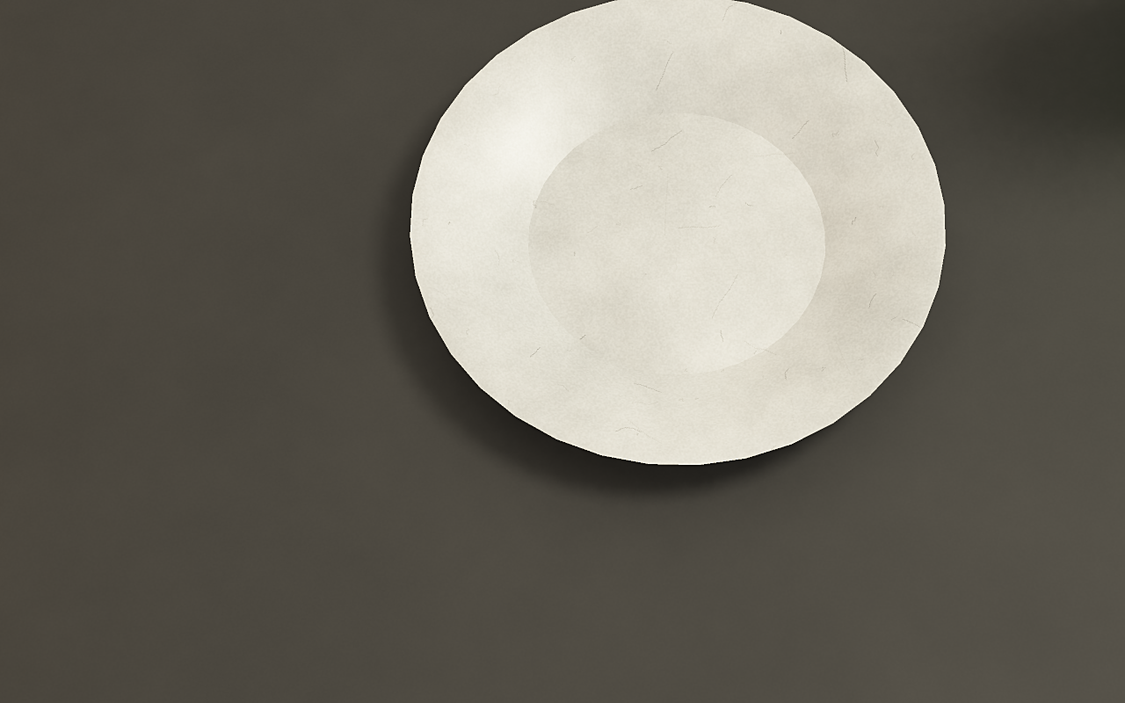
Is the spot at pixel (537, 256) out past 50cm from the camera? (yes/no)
Yes
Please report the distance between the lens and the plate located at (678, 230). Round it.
90cm
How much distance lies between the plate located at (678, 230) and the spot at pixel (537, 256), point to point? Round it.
4cm
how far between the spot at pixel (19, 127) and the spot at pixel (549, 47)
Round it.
17cm
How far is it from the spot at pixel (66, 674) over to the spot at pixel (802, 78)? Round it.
29cm
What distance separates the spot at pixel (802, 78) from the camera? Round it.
91cm
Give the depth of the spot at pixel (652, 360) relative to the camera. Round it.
88cm
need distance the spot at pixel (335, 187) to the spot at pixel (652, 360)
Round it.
12cm
